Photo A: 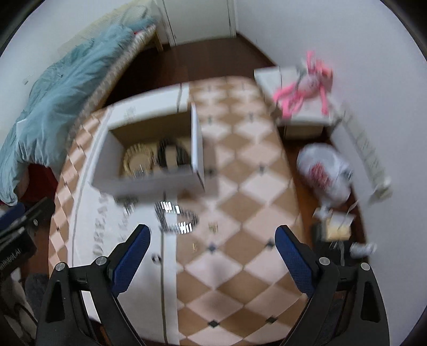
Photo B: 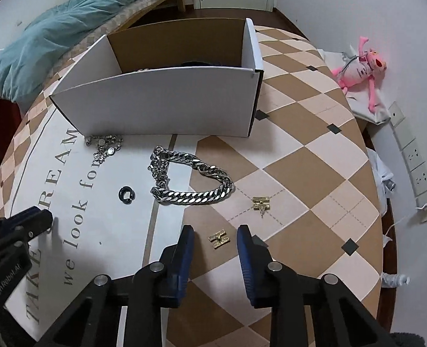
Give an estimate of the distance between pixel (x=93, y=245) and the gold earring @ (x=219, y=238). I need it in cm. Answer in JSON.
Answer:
{"estimate_cm": 10.4}
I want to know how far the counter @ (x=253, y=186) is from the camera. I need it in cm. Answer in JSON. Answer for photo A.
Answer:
{"estimate_cm": 25.3}
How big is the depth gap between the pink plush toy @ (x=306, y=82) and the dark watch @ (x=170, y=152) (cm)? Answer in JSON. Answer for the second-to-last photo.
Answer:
{"estimate_cm": 29.0}
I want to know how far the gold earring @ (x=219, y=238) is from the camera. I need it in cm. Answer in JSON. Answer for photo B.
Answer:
{"estimate_cm": 12.5}
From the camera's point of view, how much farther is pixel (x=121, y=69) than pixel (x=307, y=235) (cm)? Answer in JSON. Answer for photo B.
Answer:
{"estimate_cm": 9.3}
